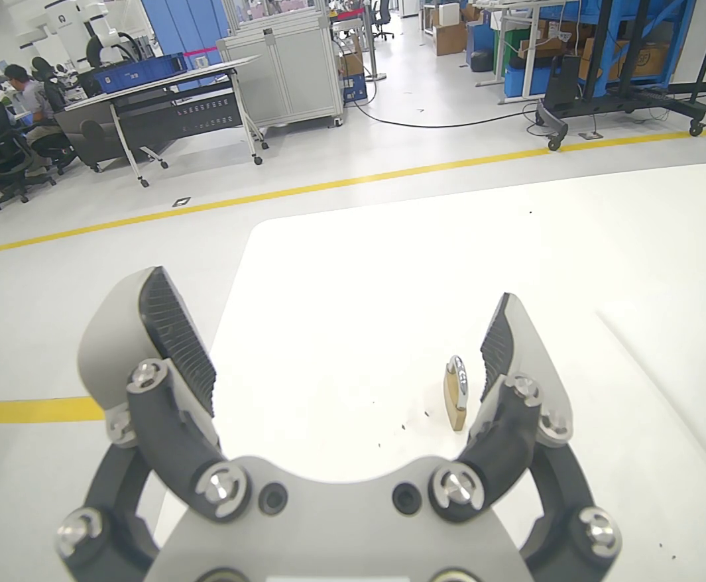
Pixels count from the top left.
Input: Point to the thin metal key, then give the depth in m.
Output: The camera can't see the thin metal key from here.
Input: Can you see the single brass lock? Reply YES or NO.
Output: YES
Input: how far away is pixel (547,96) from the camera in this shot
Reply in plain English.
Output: Its depth is about 2.04 m.
